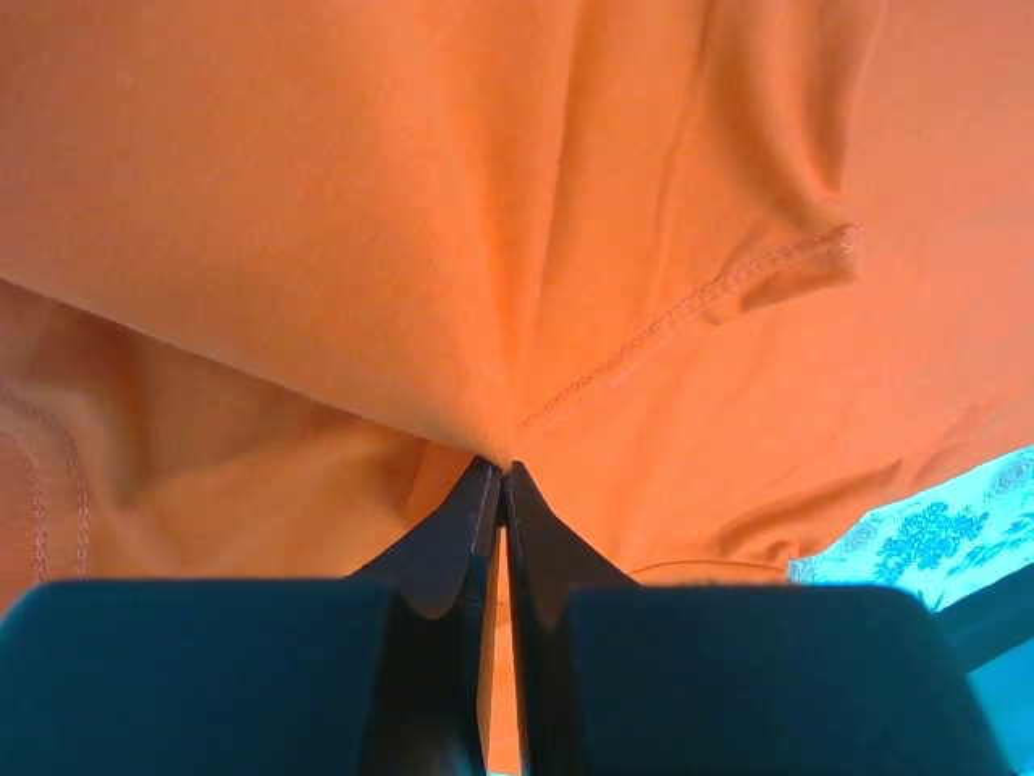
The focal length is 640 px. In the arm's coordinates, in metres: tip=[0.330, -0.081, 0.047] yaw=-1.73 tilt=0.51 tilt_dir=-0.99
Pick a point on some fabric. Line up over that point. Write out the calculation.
Fabric: pixel (340, 249)
Spot straight below the gripper: (458, 407)
Error right in the picture ≈ -0.027 m
Error up in the picture ≈ 0.051 m
Picture right, in the arm's axes = (cos(yaw), sin(yaw)) = (cos(-1.73), sin(-1.73)) = (-0.159, -0.987)
Picture up, in the arm's axes = (-sin(yaw), cos(yaw)) = (0.987, -0.159)
Move = error right × picture right + error up × picture up = -0.027 × (-0.159, -0.987) + 0.051 × (0.987, -0.159) = (0.055, 0.019) m
Goal = tip + move = (0.330, -0.081) + (0.055, 0.019) = (0.385, -0.062) m
Distance to move = √(0.055² + 0.019²) = 0.058 m
Lined up before the move (within 0.02 m)? 0.058 ≥ 0.02, so no
